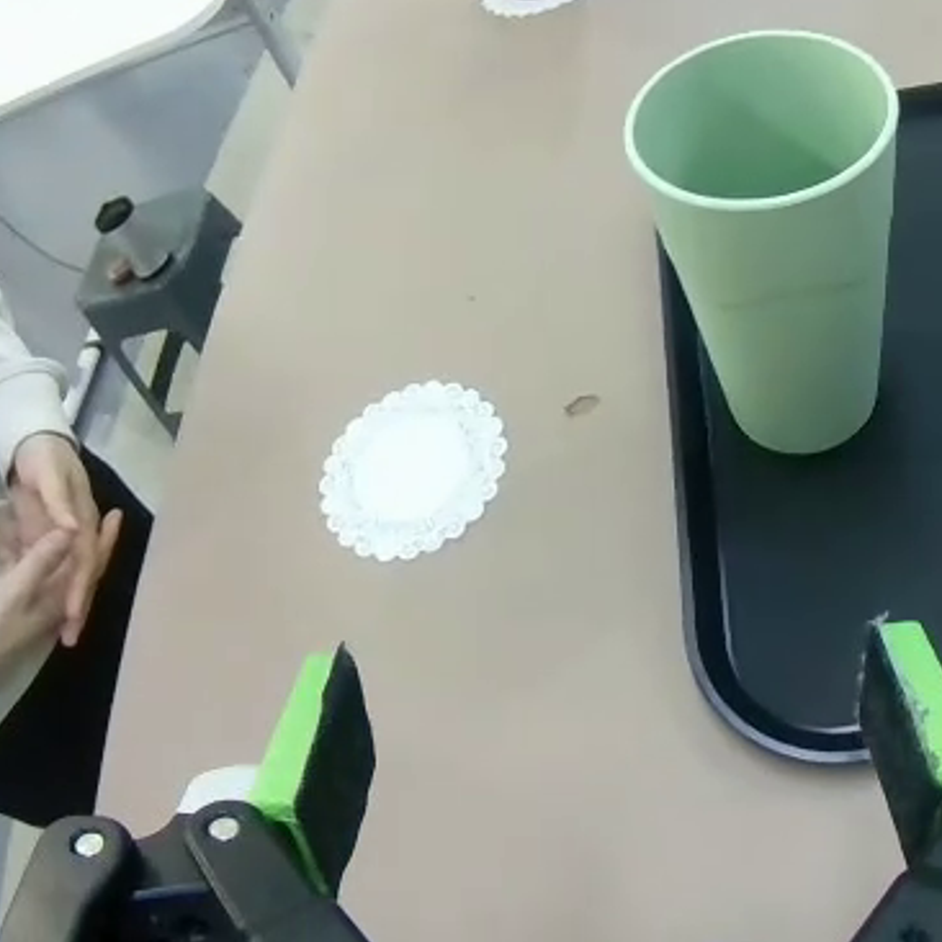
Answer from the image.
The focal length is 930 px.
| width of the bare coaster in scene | 9.8 centimeters |
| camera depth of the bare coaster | 43.8 centimeters |
